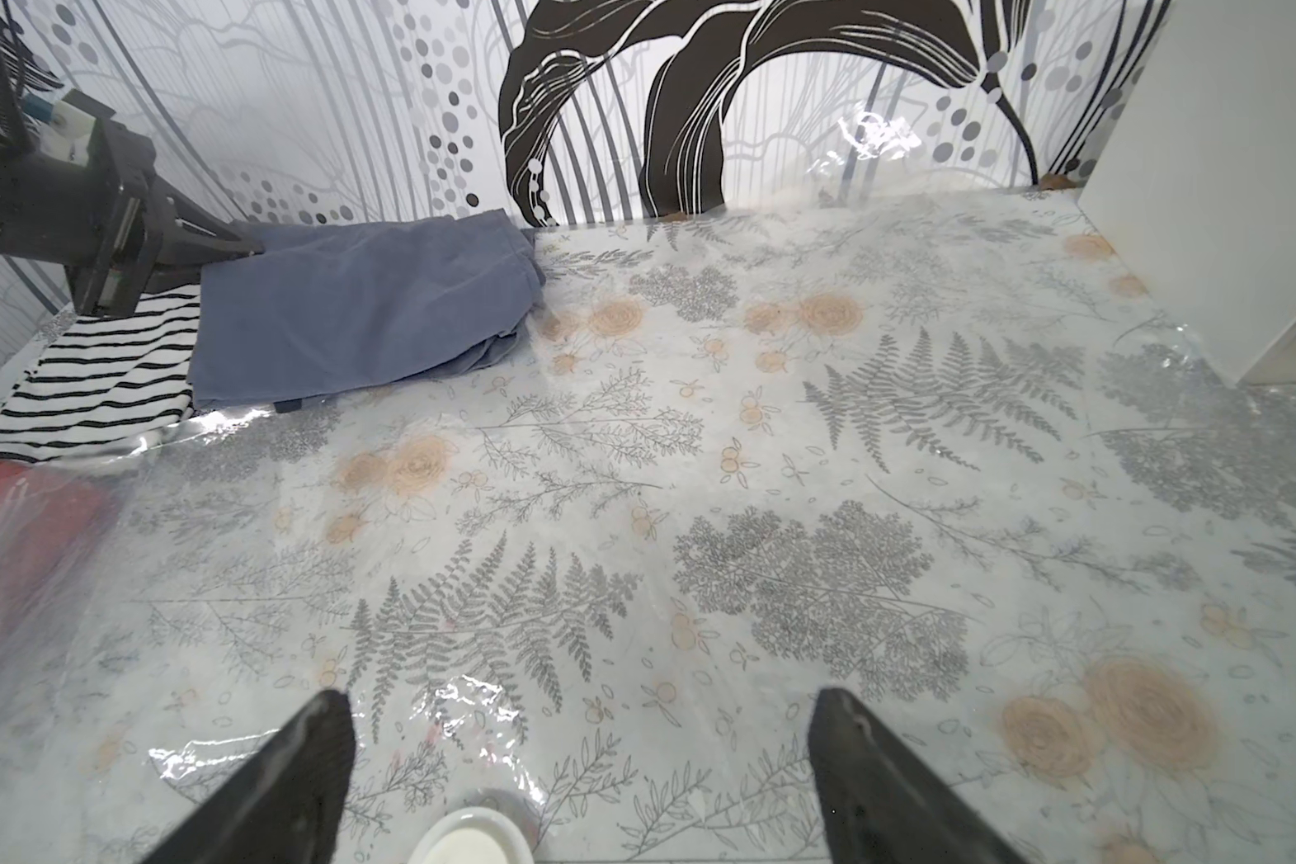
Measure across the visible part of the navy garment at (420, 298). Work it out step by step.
Physical size ≈ 25.4 cm
Edges: (200, 321), (540, 286)
Size in pixels = sqrt((540 - 200)^2 + (321 - 286)^2) = 342 px
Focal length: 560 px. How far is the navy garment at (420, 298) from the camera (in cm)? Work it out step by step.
Distance = focal length * physical size / size in pixels = 560 * 25.4 / 342 = 41.6 cm
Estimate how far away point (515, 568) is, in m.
0.302
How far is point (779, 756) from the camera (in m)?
0.229
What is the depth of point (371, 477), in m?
0.360
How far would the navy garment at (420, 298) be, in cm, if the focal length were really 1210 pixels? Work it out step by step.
Distance = focal length * physical size / size in pixels = 1210 * 25.4 / 342 = 89.9 cm
